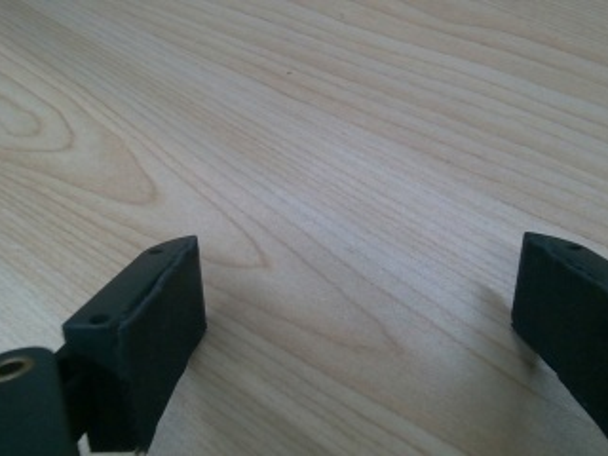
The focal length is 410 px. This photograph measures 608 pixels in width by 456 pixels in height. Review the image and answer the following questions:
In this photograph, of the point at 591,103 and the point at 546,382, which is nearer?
the point at 546,382

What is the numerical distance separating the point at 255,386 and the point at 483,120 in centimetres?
10.7

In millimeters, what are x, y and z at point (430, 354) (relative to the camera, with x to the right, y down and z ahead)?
(30, 30, 97)

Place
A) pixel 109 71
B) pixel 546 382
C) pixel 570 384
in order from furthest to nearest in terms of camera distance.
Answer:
pixel 109 71
pixel 546 382
pixel 570 384

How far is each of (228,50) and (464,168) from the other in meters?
0.095

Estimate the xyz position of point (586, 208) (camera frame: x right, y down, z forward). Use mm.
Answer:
(82, -6, 115)

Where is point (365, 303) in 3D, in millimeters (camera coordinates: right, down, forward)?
(16, 19, 104)

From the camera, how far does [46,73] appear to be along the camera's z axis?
0.152 m

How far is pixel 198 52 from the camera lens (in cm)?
15.5

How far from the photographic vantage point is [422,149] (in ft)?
0.419

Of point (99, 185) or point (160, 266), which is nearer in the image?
point (160, 266)

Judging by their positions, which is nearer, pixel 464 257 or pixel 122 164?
pixel 464 257

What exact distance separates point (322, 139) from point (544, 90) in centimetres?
8.0

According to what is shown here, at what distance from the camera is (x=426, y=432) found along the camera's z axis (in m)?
0.089

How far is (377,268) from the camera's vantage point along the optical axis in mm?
108

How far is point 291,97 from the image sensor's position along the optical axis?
0.462ft

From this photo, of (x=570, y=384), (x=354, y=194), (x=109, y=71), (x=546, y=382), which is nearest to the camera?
(x=570, y=384)

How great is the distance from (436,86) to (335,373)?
0.335 ft

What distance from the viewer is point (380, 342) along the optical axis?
0.325 ft

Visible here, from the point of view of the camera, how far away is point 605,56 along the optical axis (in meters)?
0.146

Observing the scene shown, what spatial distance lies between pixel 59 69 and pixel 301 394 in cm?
14.2

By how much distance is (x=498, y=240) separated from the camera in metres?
0.111

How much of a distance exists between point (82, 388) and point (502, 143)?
126mm
